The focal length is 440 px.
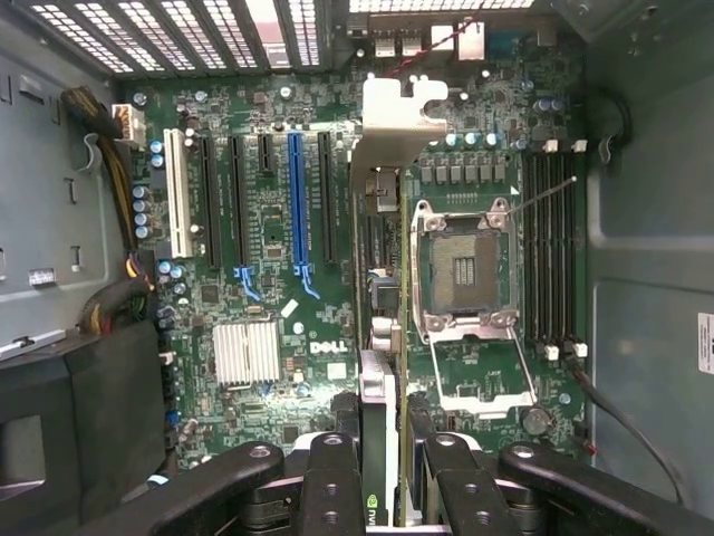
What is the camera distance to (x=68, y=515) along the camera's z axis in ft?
0.644

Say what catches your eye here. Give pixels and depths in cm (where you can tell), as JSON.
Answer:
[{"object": "open processor socket", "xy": [463, 261], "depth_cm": 31.4}, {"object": "motherboard", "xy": [278, 325], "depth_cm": 31.4}, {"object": "gpu", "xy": [376, 290]}]

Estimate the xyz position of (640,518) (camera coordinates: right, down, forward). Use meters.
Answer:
(0.051, 0.044, 0.077)

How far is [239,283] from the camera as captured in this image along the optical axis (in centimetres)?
31.0

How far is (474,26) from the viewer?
0.277m

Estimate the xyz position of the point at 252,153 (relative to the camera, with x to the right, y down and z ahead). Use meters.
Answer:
(-0.072, -0.083, 0.305)

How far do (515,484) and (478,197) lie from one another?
243 mm

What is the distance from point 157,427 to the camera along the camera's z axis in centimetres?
28.3

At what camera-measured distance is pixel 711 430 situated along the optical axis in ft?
0.712

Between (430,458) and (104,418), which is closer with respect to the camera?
(430,458)

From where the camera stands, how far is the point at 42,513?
0.188 m

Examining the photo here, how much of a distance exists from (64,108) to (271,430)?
24.3 cm

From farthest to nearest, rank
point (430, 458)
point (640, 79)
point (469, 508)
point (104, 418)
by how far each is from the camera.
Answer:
point (640, 79) > point (104, 418) > point (430, 458) > point (469, 508)

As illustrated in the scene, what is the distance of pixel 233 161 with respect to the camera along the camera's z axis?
30.0 centimetres

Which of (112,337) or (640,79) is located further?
(640,79)

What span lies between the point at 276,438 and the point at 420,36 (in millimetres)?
296

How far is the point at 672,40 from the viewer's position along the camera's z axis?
23.2 centimetres

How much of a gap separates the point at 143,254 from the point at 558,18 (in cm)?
31.1
